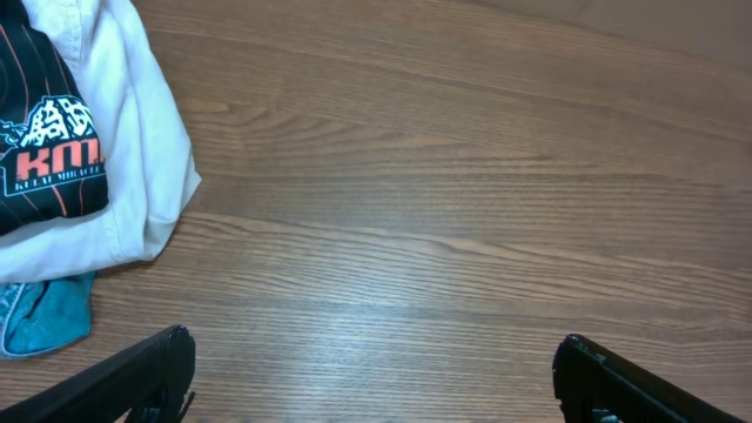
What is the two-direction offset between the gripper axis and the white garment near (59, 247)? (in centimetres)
Left: 21.3 centimeters, down: 6.1 centimeters.
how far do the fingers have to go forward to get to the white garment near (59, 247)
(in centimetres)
14.6 centimeters.
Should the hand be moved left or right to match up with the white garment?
Left.
